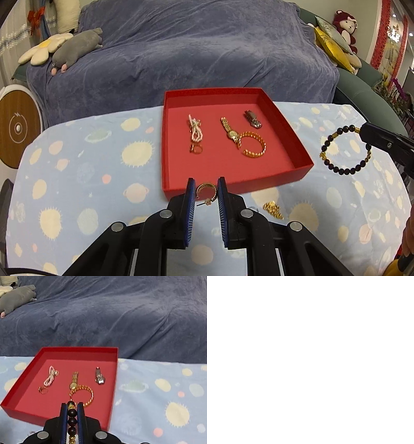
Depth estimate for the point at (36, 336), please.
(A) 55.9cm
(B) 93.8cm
B
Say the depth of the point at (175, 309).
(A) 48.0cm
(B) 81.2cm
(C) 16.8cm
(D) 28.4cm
B
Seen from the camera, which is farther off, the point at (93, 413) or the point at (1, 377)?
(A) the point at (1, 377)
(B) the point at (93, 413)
A
